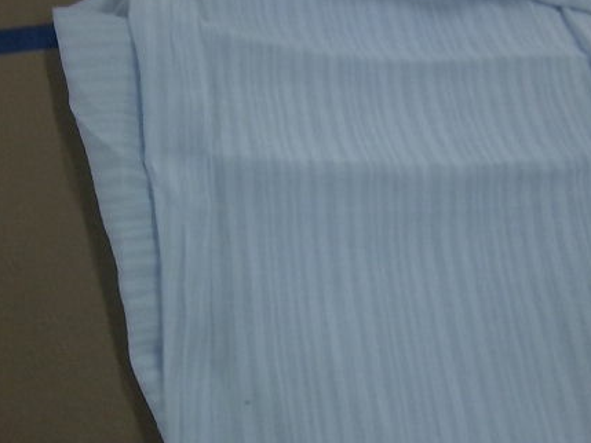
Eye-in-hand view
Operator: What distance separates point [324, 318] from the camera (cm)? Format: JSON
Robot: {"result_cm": 19.7}
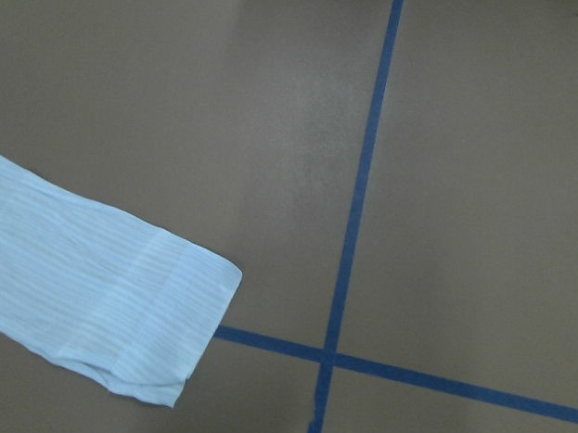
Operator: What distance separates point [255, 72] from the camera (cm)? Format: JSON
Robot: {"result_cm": 39.8}
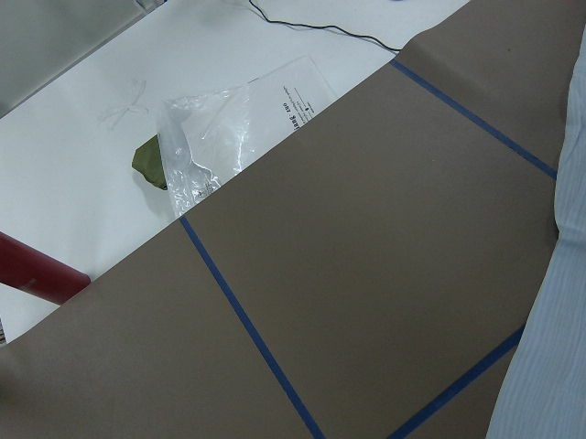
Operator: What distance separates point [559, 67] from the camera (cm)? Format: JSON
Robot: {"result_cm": 57.5}
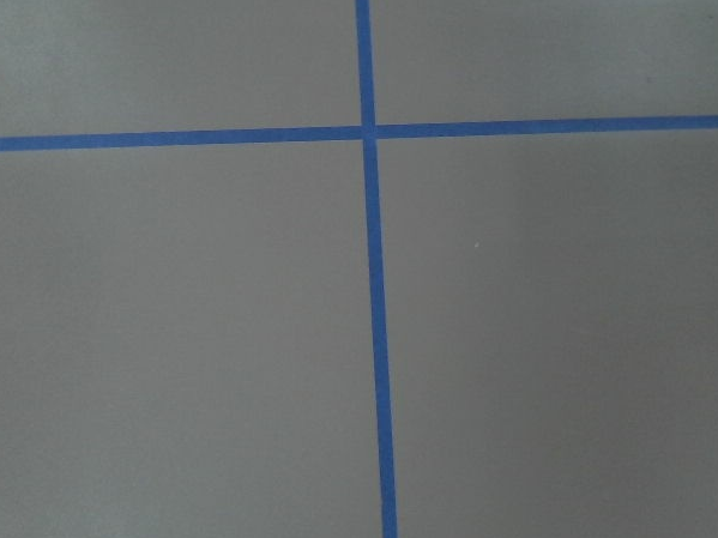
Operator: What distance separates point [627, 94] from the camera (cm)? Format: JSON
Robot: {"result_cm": 40.5}
